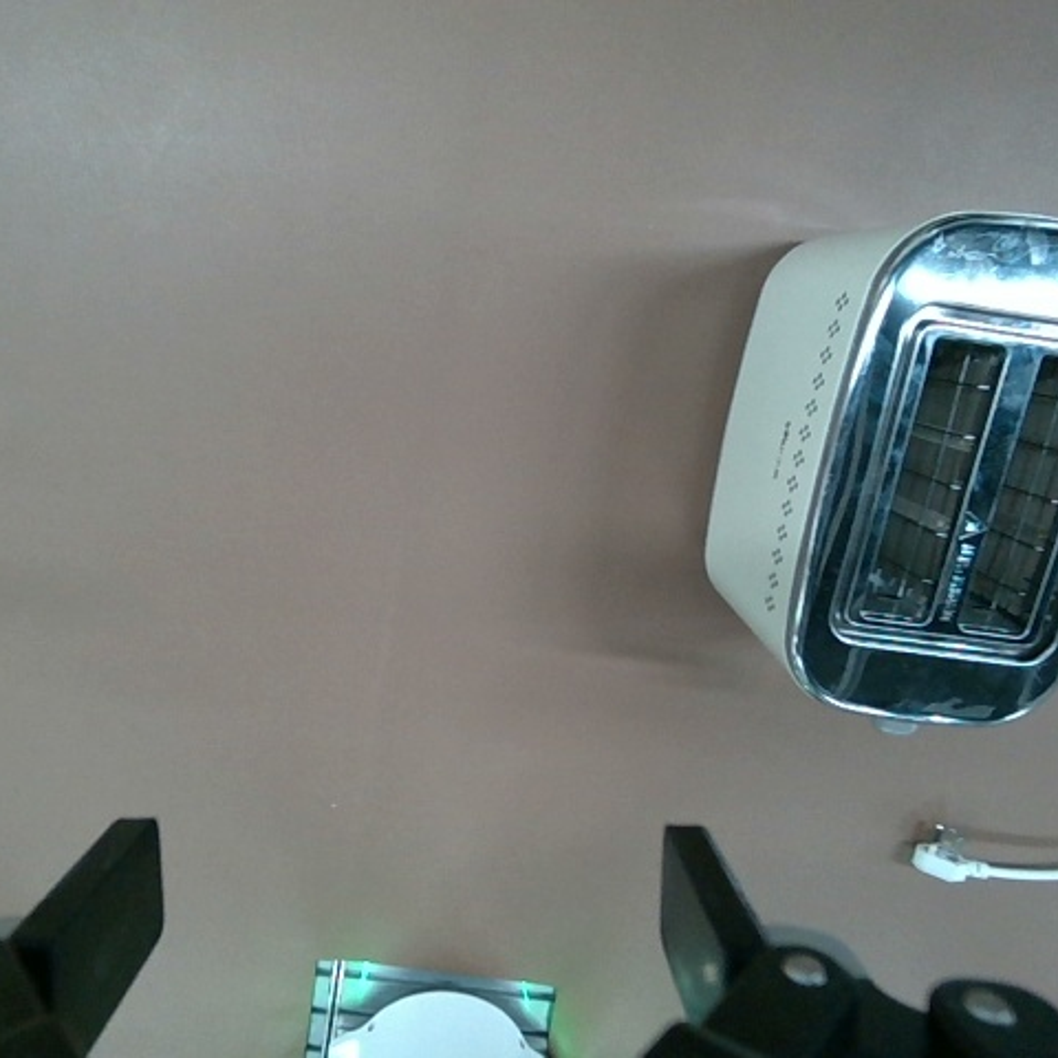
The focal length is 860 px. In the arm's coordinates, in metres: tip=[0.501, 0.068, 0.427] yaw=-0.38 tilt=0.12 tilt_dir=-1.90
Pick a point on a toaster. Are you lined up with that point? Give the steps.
Toaster: at (951, 386)
Where the gripper would land: (448, 471)
Gap right in the image ≈ 0.256 m
Gap up in the image ≈ 0.066 m
Image right, in the arm's axes = (cos(yaw), sin(yaw)) = (cos(-0.38), sin(-0.38)) = (0.929, -0.371)
Image up, in the arm's axes = (-sin(yaw), cos(yaw)) = (0.371, 0.929)
Move = gap right × image right + gap up × image up = 0.256 × (0.929, -0.371) + 0.066 × (0.371, 0.929) = (0.262, -0.034) m
New position = tip + move = (0.501, 0.068) + (0.262, -0.034) = (0.763, 0.034) m
Distance to move = √(0.262² + (-0.034)²) = 0.264 m
Lined up (within 0.02 m)? 0.264 ≥ 0.02, so no
